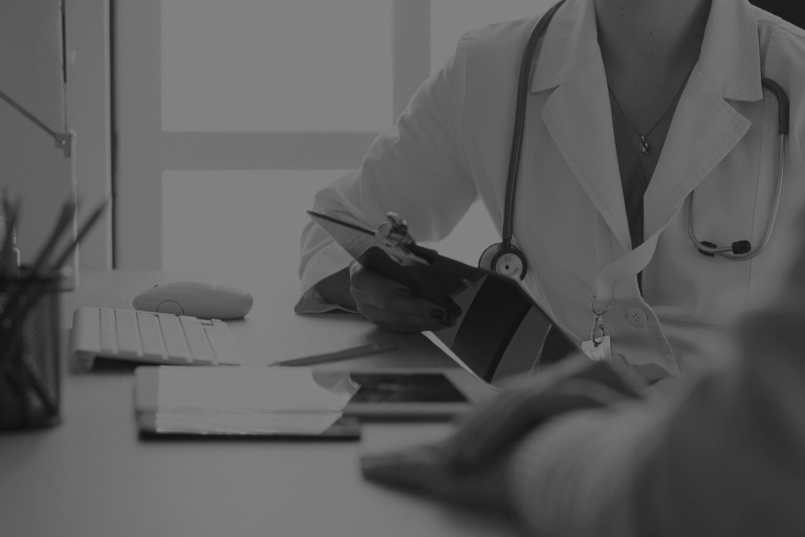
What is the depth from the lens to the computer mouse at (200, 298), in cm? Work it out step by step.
Edge pixels: (137, 294), (253, 306)
Physical span across the line of sight: about 13.1 cm
Apparent span = sqrt((253 - 137)^2 + (306 - 294)^2) = 117 px
Focal length: about 1100 px
Depth = focal length * physical span / apparent span = 1100 * 13.1 / 117 = 123.2 cm
